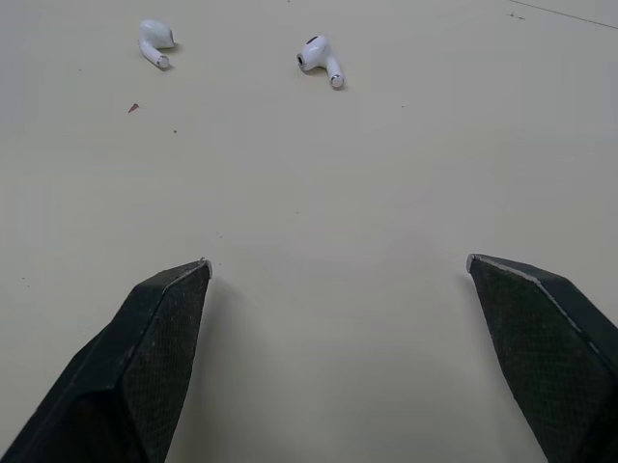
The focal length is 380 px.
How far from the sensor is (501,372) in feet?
0.303

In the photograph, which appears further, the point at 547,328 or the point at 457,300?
the point at 457,300

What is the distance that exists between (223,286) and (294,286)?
0.020m

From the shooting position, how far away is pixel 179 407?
0.076 meters

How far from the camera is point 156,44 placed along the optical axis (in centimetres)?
18.2

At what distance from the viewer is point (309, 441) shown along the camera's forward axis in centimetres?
8.6

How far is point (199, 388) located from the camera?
0.303ft

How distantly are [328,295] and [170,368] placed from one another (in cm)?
4.8

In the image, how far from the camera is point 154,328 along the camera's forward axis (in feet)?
0.217

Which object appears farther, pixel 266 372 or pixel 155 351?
pixel 266 372

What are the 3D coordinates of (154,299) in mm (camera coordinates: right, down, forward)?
(-29, 12, 70)

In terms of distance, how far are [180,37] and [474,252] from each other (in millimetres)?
182

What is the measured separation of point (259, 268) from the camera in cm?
11.1

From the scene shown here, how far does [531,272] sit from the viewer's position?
79mm

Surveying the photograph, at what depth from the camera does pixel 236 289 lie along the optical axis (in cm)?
10.8

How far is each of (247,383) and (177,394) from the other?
0.022 metres

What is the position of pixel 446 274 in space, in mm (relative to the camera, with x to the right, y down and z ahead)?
(40, 12, 109)

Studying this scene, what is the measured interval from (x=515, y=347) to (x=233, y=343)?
0.220ft

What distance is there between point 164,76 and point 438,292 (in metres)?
0.155

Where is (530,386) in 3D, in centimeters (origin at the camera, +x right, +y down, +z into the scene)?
(4.4, 3.0, 7.4)

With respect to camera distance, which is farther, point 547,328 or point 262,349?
point 262,349
